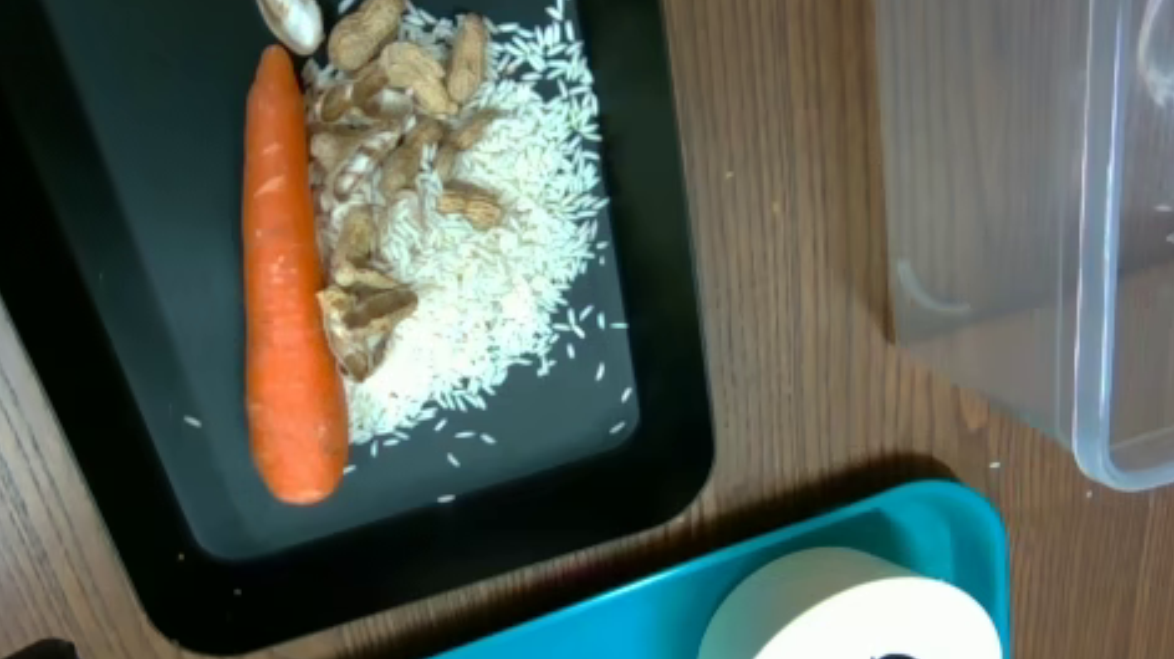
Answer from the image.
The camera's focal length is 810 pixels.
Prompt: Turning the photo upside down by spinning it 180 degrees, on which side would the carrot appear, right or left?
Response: right

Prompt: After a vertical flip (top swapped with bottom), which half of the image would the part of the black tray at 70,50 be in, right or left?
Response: left

